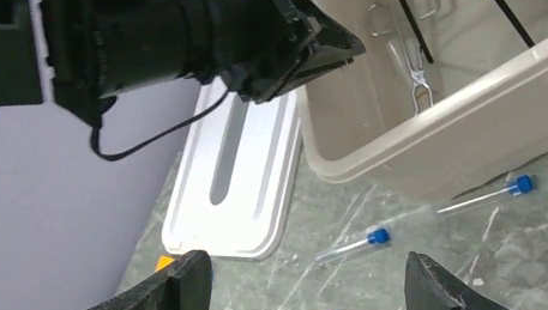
> Estimate depth: pixel column 327, row 89.
42.9 centimetres
> Estimate depth: pixel column 32, row 290.
71.3 centimetres
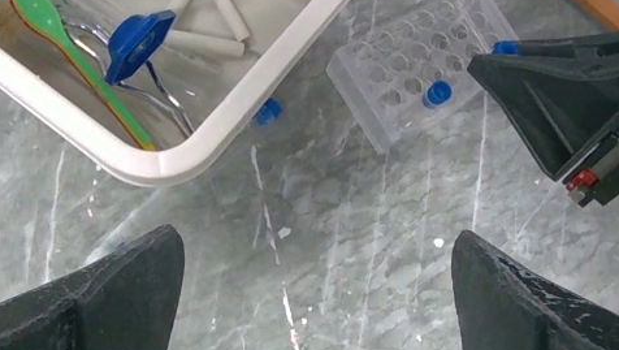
> Estimate depth: pixel column 11, row 160.
36.2 centimetres
> Estimate depth: pixel column 238, row 109.
24.5 centimetres
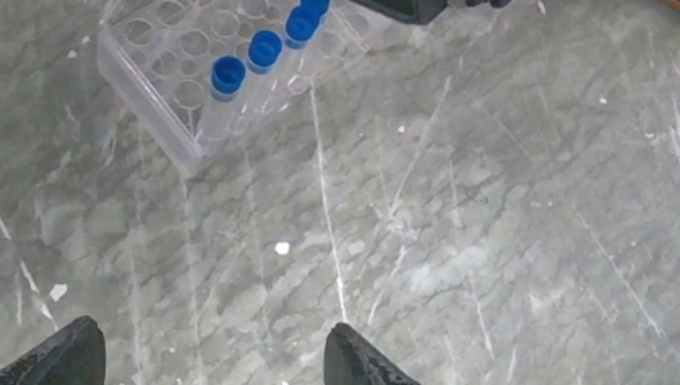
> Estimate depth: pixel column 64, row 121.
33.6 centimetres
> Estimate depth: pixel column 359, row 174.
38.1 centimetres
